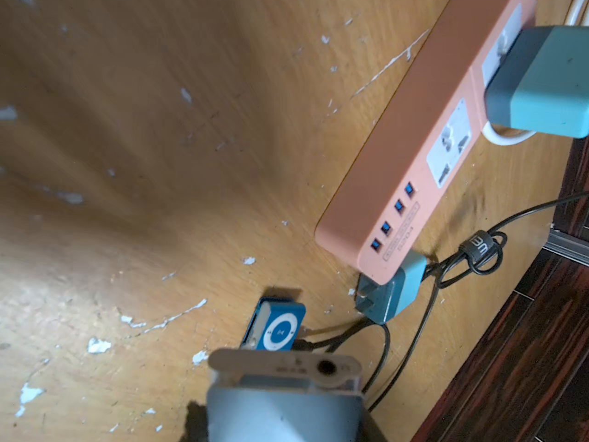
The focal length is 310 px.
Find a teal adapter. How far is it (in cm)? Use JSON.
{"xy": [383, 301], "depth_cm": 20.8}
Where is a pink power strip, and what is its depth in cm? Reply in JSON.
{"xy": [429, 126], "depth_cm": 15.0}
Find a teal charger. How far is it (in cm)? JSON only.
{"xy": [555, 84], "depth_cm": 14.6}
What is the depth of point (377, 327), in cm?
28.5
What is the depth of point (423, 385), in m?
0.488
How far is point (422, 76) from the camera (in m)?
0.159
